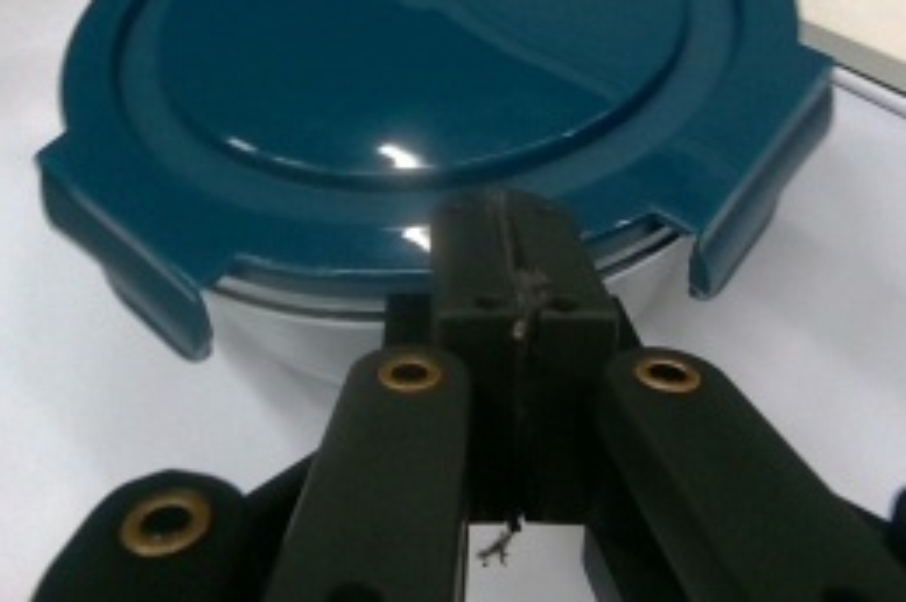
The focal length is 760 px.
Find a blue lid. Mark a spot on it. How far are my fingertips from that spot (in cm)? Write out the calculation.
Where the fingertips would meet: at (478, 264), depth: about 11.2 cm
Blue lid: at (432, 19), depth: about 15.3 cm
Forward = object depth - fingertip depth = 15.3 - 11.2 = 4.1 cm
Right of the fingertips: about -0.6 cm
Down from the fingertips: about -4.7 cm
Straight-line distance = sqrt(forward^2 + right^2 + down^2) = sqrt(4.1^2 + (-0.6)^2 + (-4.7)^2) = 6.3 cm
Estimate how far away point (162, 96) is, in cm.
14.6
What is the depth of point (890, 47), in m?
0.211
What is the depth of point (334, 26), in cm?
15.5
